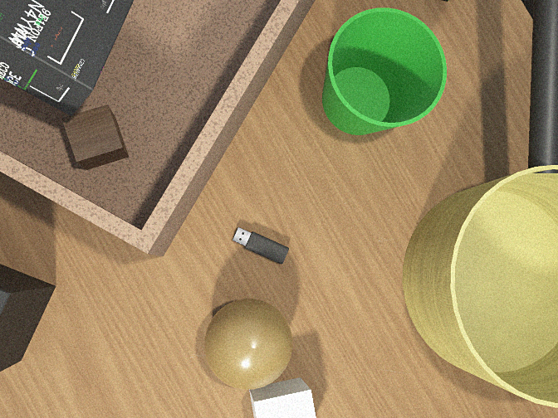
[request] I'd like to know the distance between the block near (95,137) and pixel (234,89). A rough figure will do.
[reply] Roughly 130 millimeters.
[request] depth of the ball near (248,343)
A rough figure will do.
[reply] Roughly 364 millimeters.
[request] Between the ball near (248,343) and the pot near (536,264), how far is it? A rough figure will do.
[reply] Roughly 275 millimeters.
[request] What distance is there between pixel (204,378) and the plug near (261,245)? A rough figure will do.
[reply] Roughly 116 millimeters.
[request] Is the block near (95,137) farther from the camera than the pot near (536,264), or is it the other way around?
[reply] The pot.
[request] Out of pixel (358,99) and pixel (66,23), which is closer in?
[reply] Pixel (66,23).
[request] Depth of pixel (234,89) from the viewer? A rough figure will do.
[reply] Roughly 326 millimeters.
